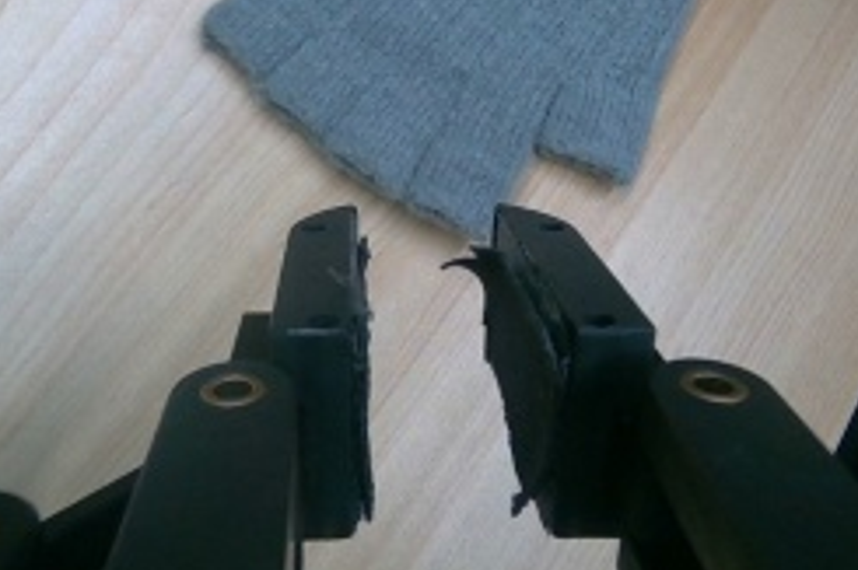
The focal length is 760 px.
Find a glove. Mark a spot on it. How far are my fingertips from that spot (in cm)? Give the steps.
Where the fingertips would meet: at (442, 300), depth ≈ 11.2 cm
Glove: at (453, 33), depth ≈ 21.3 cm
Ahead = object depth - fingertip depth = 21.3 - 11.2 = 10.1 cm
Right of the fingertips ≈ 1.2 cm
Down from the fingertips ≈ -7.3 cm
Total distance = √(ahead² + right² + down²) = √(10.1² + 1.2² + (-7.3)²) = 12.5 cm
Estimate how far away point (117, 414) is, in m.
0.174
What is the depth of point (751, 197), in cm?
22.2
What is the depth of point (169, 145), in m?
0.190
